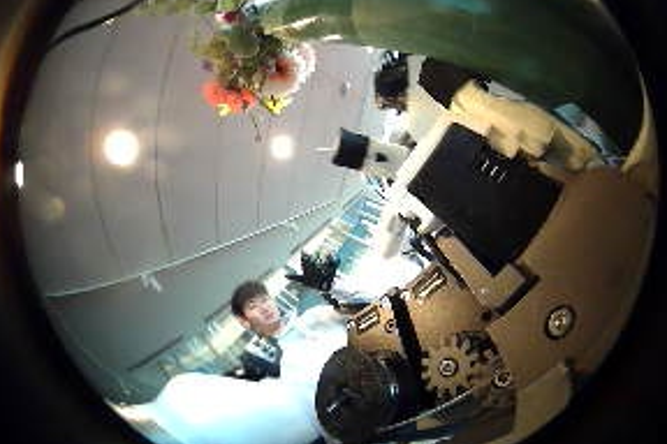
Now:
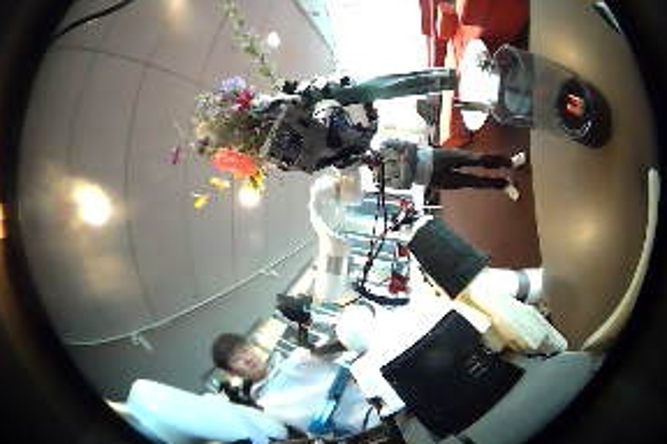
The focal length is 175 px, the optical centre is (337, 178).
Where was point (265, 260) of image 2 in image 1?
[287, 211]
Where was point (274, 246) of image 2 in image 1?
[298, 199]
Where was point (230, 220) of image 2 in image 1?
[260, 168]
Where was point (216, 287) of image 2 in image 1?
[237, 232]
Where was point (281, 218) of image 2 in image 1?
[309, 173]
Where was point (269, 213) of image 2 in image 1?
[298, 167]
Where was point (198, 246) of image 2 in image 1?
[225, 190]
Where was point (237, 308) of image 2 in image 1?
[253, 254]
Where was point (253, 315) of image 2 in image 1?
[266, 263]
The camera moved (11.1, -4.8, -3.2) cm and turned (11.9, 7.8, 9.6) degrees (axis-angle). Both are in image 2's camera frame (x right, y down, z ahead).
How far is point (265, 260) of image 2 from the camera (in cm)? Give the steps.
Same point in image 1: (287, 211)
Lens distortion: too large to triangulate
Depth by eye ≈ 237.5 cm
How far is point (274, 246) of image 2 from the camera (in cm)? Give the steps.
Same point in image 1: (298, 199)
Lens distortion: small
With the camera's turn undone = (298, 199) rotated by (-11.9, -7.8, -9.6) degrees = (277, 248)
Disparity in x = 277 - 274 = 3 px, too small to triangulate
Depth by eye ≈ 257.9 cm
